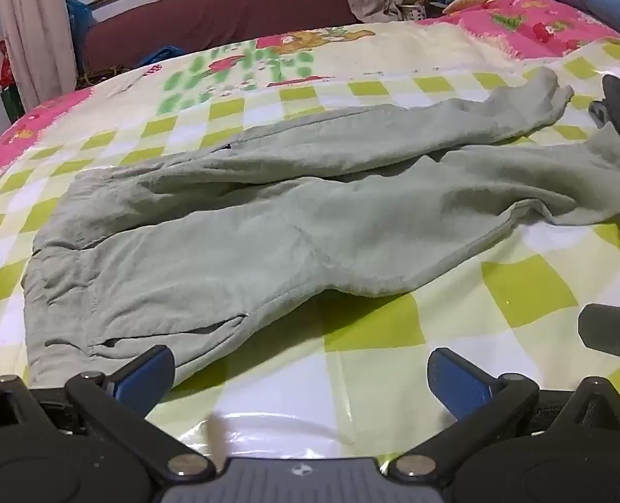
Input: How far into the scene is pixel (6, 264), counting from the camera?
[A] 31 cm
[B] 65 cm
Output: [A]
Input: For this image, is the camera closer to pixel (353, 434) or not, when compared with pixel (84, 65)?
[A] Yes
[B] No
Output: [A]
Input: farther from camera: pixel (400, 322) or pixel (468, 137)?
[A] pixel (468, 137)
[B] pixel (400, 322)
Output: [A]
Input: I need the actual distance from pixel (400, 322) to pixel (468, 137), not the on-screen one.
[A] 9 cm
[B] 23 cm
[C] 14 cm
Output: [B]
